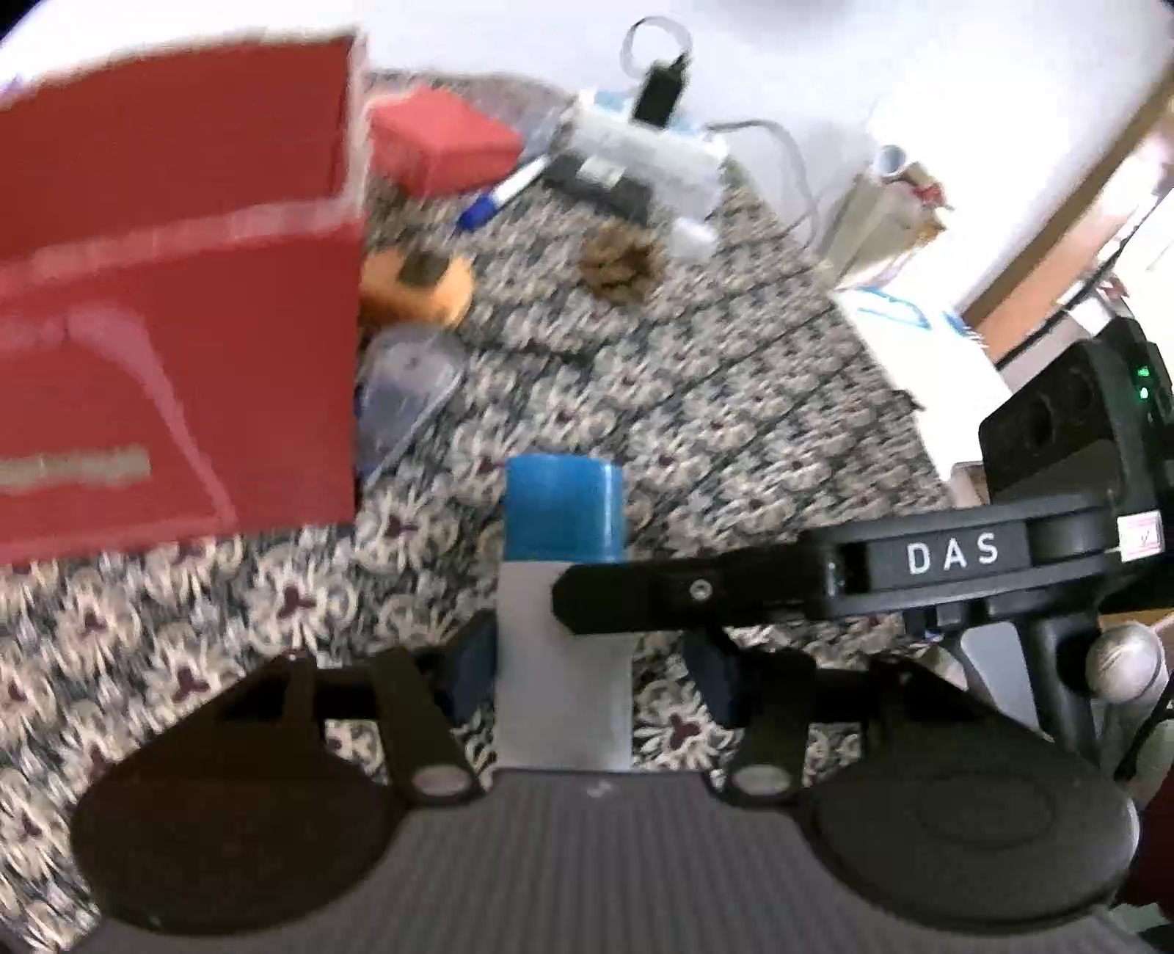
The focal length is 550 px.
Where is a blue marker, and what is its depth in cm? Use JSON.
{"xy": [500, 195], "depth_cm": 33.3}
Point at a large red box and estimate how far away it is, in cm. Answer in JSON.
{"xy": [177, 294], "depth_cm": 8.4}
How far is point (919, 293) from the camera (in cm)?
101.7
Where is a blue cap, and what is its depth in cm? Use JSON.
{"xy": [566, 514], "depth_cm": 15.5}
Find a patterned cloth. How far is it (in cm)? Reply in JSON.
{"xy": [734, 412], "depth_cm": 31.3}
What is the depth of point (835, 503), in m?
0.305
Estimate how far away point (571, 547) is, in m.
0.154
